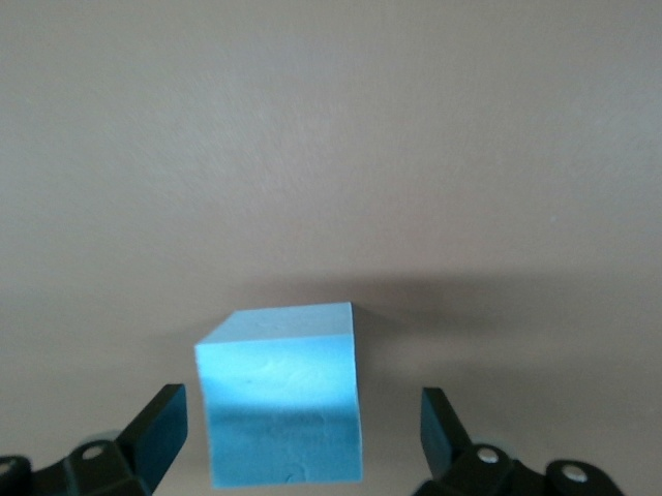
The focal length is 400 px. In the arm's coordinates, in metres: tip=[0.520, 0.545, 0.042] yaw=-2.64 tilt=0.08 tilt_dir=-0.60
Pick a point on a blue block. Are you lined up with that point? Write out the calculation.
Blue block: at (280, 397)
Where the gripper would land: (307, 395)
Error right in the image ≈ -0.007 m
Error up in the image ≈ 0.007 m
Image right, in the arm's axes = (cos(yaw), sin(yaw)) = (cos(-2.64), sin(-2.64)) = (-0.877, -0.481)
Image up, in the arm's axes = (-sin(yaw), cos(yaw)) = (0.481, -0.877)
Move = error right * image right + error up * image up = -0.007 * (-0.877, -0.481) + 0.007 * (0.481, -0.877) = (0.010, -0.003) m
New position = tip + move = (0.520, 0.545) + (0.010, -0.003) = (0.530, 0.542) m
Distance to move = sqrt(0.010^2 + (-0.003)^2) = 0.010 m
Lined up (within 0.02 m)? 0.010 < 0.02, so yes
